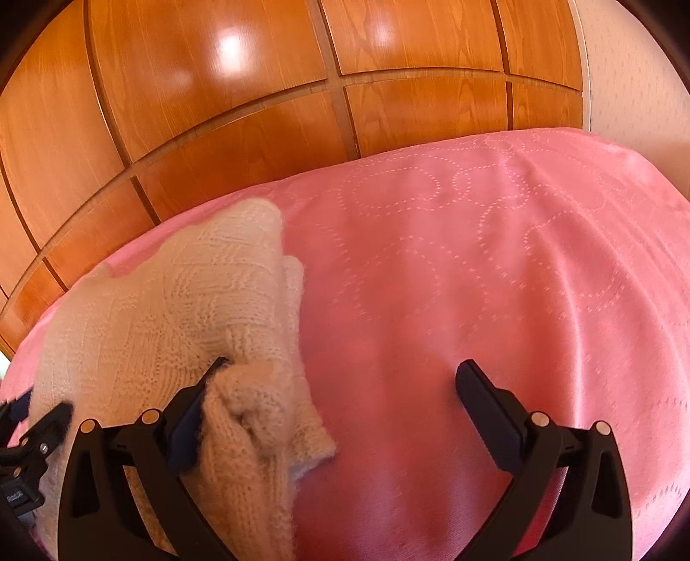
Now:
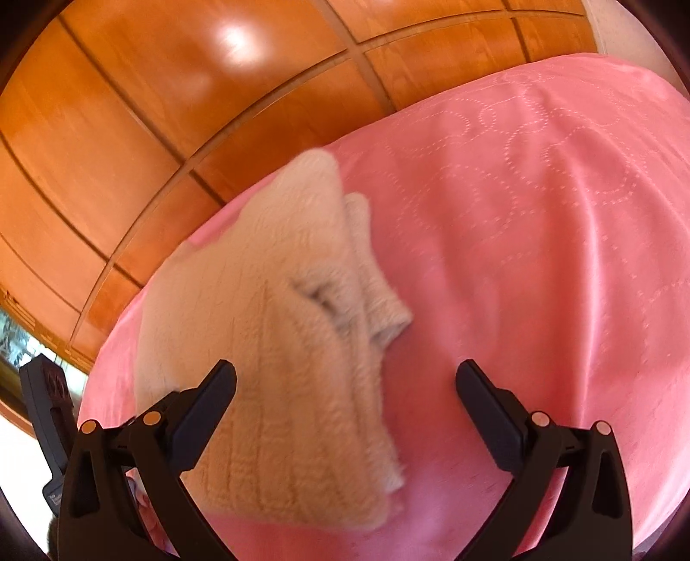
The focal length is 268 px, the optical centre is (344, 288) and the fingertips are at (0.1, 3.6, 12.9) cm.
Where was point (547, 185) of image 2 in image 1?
[527, 282]
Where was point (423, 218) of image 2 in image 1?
[366, 304]
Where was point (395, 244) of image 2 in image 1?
[325, 336]
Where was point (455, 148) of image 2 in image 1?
[420, 214]
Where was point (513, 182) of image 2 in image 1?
[486, 271]
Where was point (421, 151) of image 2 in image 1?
[378, 210]
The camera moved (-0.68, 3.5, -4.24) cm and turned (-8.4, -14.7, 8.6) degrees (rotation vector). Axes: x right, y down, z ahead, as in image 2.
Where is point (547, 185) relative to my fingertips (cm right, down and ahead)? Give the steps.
Same point in image 1: (527, 282)
Lens distortion: too large to triangulate
Depth by eye ≈ 14.1 cm
Right of the camera ≈ 14.7 cm
Down from the camera ≈ -7.4 cm
From the fingertips = (right, down, depth) - fingertips = (14.7, -7.4, 14.1) - (0.1, 3.6, 12.9) = (14.6, -11.0, 1.2) cm
Would closing now pinch that exact spot? no
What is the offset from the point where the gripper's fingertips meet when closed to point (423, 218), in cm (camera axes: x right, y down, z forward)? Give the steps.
Same point in image 1: (366, 304)
Lens distortion: too large to triangulate
Depth by eye ≈ 19.6 cm
Right of the camera ≈ 6.1 cm
Down from the camera ≈ -5.4 cm
From the fingertips = (right, down, depth) - fingertips = (6.1, -5.4, 19.6) - (0.1, 3.6, 12.9) = (6.0, -9.0, 6.7) cm
Would closing now pinch that exact spot? no
